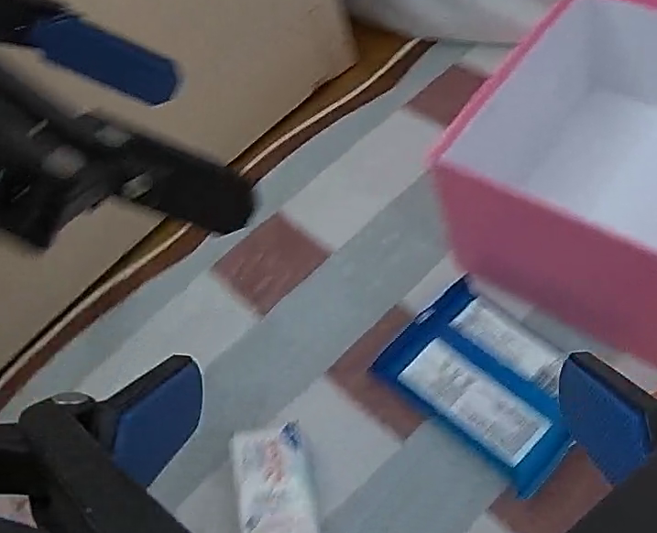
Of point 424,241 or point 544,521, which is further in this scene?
point 424,241

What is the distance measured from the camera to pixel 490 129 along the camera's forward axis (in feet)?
1.293

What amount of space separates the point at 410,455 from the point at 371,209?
0.187 metres

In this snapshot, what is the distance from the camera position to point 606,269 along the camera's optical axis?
0.320 meters

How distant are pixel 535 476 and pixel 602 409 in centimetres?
24.0

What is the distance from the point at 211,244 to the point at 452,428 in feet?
0.772

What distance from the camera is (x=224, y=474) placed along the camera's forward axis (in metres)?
0.394

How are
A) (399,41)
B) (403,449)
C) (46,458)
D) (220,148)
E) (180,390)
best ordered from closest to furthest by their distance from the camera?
(46,458) → (180,390) → (403,449) → (220,148) → (399,41)

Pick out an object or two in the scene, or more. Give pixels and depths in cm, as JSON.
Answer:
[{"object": "white packet", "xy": [275, 484], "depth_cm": 36.0}, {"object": "blue snack pack", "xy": [474, 387], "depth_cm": 36.6}]

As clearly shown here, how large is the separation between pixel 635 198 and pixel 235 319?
284 millimetres

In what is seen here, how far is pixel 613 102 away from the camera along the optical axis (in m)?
0.483

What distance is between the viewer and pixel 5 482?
8.3 cm

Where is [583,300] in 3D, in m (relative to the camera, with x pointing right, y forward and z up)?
(0.139, 0.357, -0.020)

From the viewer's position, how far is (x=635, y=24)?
0.419 meters

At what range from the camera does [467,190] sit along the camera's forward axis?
352 mm

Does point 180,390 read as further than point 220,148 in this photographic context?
No

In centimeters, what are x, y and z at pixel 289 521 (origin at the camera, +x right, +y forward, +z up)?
(-2.2, 34.6, -13.6)

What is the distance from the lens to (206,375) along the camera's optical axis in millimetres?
439
